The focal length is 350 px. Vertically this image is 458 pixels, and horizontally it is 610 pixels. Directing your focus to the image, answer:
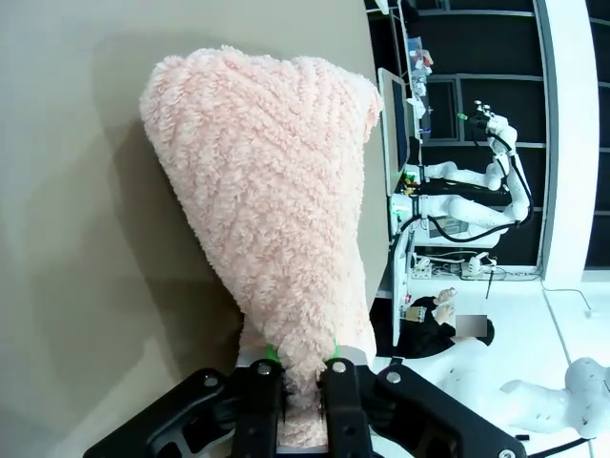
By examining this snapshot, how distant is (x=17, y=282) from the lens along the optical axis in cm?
8.3

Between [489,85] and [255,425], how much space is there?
4653 millimetres

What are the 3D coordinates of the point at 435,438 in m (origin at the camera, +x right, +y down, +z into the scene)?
(0.041, 0.064, 0.090)

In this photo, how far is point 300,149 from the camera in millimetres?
119

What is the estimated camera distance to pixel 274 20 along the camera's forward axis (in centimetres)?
24.2

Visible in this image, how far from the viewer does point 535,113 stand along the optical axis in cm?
351.2

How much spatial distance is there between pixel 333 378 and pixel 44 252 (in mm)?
107

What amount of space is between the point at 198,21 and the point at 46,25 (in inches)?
3.80

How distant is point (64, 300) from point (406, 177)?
91.80 inches

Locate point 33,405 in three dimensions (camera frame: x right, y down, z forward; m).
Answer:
(-0.094, 0.059, 0.082)

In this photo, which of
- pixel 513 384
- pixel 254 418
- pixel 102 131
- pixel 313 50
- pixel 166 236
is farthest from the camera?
pixel 513 384

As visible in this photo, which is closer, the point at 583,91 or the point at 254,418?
the point at 254,418

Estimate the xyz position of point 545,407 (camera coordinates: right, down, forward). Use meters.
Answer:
(0.525, 0.376, 0.553)

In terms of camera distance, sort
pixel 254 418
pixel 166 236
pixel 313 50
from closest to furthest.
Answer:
pixel 254 418 < pixel 166 236 < pixel 313 50

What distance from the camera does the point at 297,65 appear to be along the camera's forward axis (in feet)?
0.409

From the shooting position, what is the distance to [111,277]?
0.122m

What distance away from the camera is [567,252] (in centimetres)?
362.6

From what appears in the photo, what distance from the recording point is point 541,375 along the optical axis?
269.0 cm

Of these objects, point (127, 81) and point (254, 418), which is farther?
point (127, 81)

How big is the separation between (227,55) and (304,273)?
0.084m

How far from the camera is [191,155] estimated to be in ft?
0.366

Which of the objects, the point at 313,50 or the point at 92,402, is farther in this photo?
the point at 313,50
